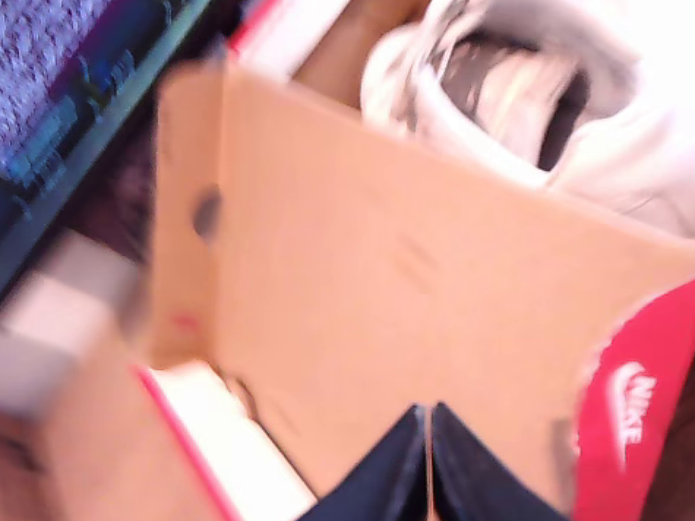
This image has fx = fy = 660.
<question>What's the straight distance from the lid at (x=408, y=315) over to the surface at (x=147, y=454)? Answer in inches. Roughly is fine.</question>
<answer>12 inches.</answer>
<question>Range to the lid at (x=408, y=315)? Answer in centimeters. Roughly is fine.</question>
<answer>26 centimeters.</answer>
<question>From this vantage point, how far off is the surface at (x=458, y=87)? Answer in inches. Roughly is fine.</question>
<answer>14 inches.</answer>
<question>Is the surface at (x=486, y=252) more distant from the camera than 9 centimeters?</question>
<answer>Yep.</answer>
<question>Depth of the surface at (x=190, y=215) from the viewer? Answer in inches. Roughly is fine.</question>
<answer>17 inches.</answer>
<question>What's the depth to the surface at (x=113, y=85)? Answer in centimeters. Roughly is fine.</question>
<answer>45 centimeters.</answer>
